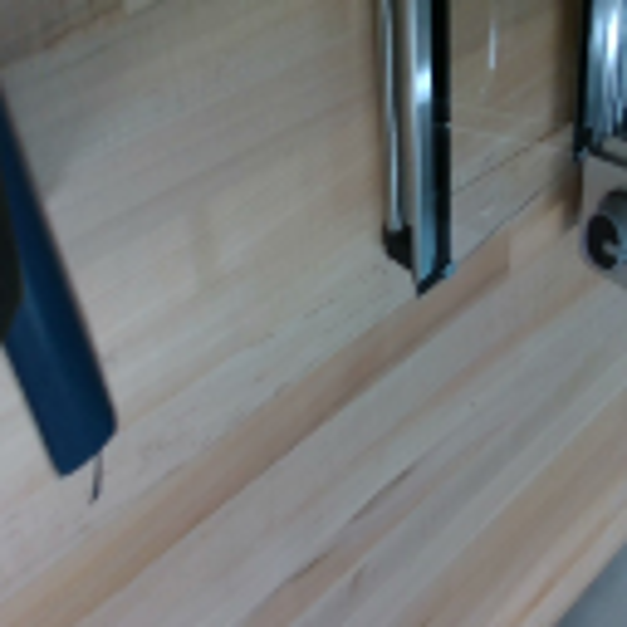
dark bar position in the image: (418,149)
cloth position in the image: not in view
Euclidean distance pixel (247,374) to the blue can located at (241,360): not in this picture
